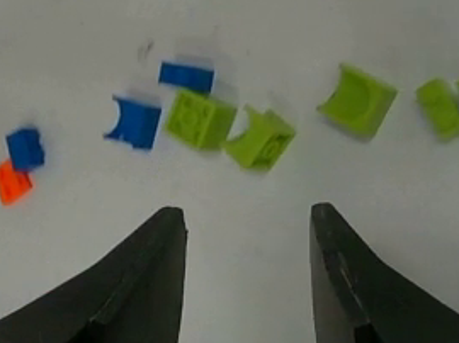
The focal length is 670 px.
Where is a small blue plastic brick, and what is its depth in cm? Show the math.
Position in the image: (136, 128)
Edge pixels: (127, 143), (138, 102)
Apparent size = sqrt((138 - 127)^2 + (143 - 102)^2) = 42 px
True size: about 1.5 cm
Distance = focal length * true size / apparent size = 670 * 1.5 / 42 = 23.9 cm
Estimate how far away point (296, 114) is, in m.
0.215
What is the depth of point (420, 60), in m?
0.197
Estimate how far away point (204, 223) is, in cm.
23.0
